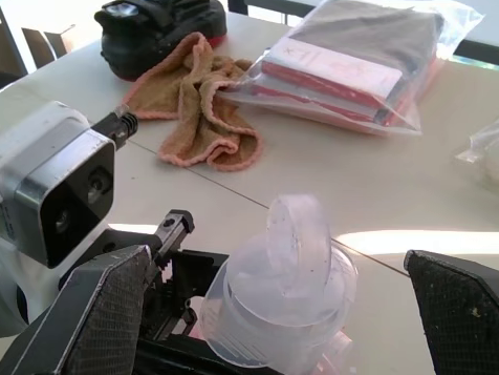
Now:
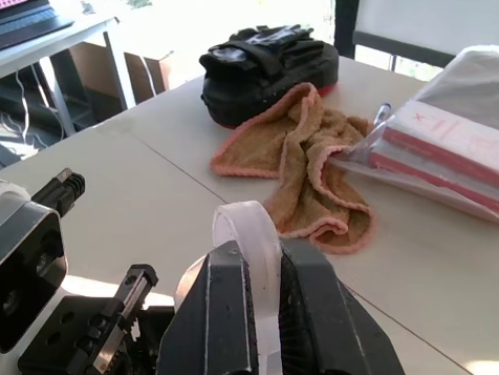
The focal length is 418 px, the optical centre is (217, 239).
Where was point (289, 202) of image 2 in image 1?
[188, 134]
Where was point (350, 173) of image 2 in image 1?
[240, 107]
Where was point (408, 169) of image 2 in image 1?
[284, 95]
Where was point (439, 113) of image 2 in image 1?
[305, 47]
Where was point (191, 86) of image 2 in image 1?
[91, 47]
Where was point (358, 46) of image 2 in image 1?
[250, 6]
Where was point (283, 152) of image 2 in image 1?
[180, 95]
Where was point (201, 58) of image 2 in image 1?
[96, 14]
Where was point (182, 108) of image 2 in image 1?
[85, 67]
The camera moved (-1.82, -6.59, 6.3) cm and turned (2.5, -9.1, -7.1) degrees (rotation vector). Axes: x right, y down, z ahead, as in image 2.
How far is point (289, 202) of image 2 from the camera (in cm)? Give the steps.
Same point in image 1: (188, 134)
Lens distortion: small
Corrected for the turn = (188, 134) rotated by (-2.5, 9.1, 7.1) degrees = (266, 154)
Disparity in y = 154 − 202 = -48 px
Pixels from centre = 154 − 239 = -85 px
Depth = (focal length × move down − pixels from centre × move ahead) / disparity = (418 × (-6.59) − (-85) × 6.3) / (-48) = (-2754.62 − (-535.5)) / (-48) = -2219.12 / (-48) = 46.2 cm
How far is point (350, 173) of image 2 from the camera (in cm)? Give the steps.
Same point in image 1: (240, 107)
Lens distortion: small
Corrected for the turn = (240, 107) rotated by (-2.5, 9.1, 7.1) degrees = (322, 132)
Disparity in y = 132 − 173 = -41 px
Pixels from centre = 132 − 239 = -107 px
Depth = (focal length × move down − pixels from centre × move ahead) / disparity = (418 × (-6.59) − (-107) × 6.3) / (-41) = (-2754.62 − (-674.1)) / (-41) = -2080.52 / (-41) = 50.7 cm
